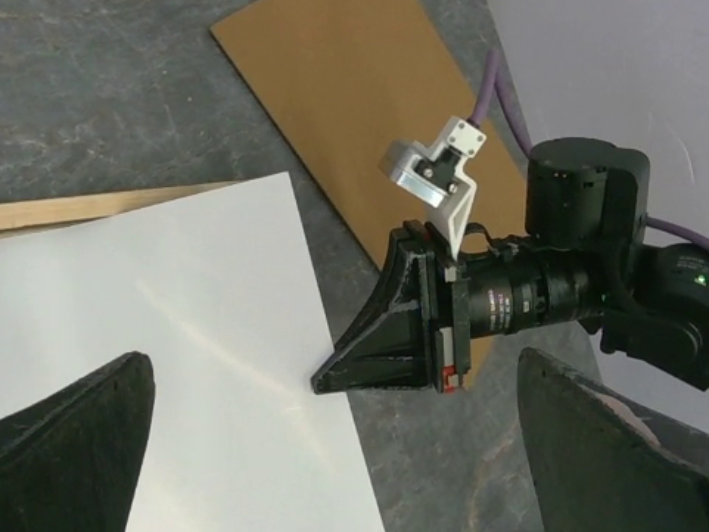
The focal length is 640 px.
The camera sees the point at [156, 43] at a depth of 478 millimetres.
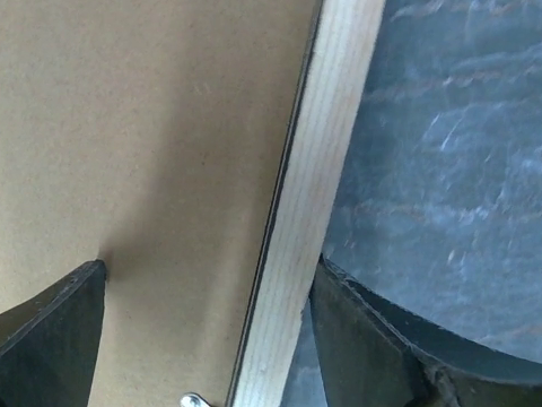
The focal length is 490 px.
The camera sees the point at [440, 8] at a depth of 144 millimetres.
